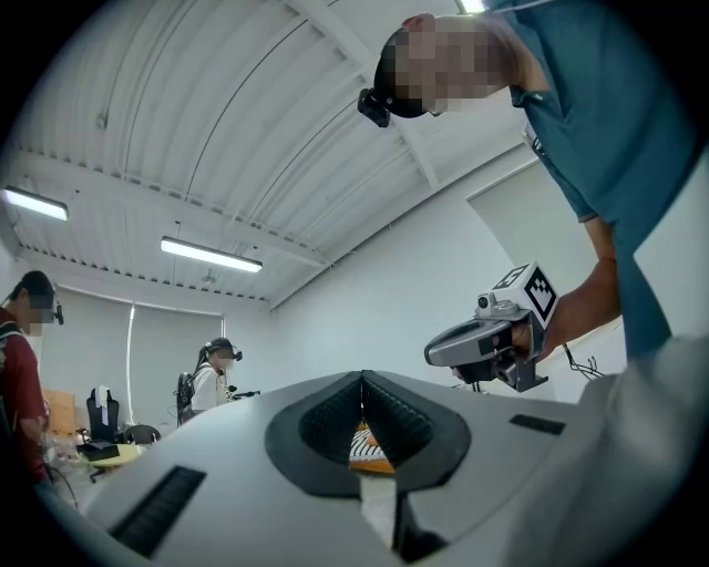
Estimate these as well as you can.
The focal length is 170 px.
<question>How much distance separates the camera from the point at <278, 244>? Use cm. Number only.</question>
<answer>191.4</answer>
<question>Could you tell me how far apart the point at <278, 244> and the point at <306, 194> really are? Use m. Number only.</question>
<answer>0.709</answer>
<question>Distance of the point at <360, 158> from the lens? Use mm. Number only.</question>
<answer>1354</answer>
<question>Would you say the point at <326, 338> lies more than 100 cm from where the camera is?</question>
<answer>yes</answer>
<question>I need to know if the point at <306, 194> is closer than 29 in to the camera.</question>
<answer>no</answer>
